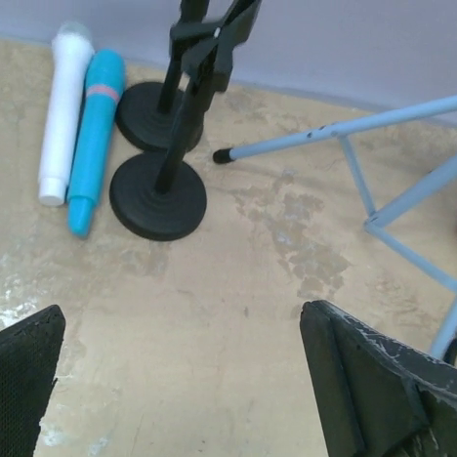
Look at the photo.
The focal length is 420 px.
What distance separates the white toy microphone at pixel (74, 51) from the camera?

It's roughly 18.8 in from the lens.

In the real world, how wide is the blue microphone at pixel (105, 68)?

Approximately 1.3 in.

Could you work out the distance between the white toy microphone at pixel (74, 51) and the blue microphone at pixel (105, 68)?

I'd say 1.6 in.

How much distance separates the camera from the mic holder at pixel (157, 186)?

Roughly 17.8 in from the viewpoint.

